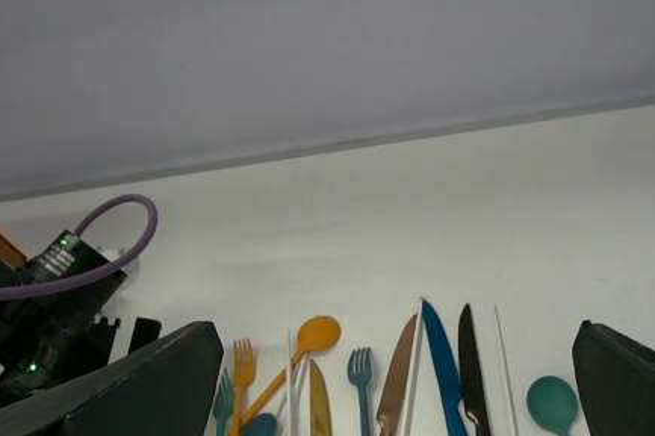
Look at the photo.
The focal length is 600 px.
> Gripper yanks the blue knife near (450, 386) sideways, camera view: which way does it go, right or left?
Left.
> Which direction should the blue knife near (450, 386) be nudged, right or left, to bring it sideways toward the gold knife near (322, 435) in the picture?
Left.
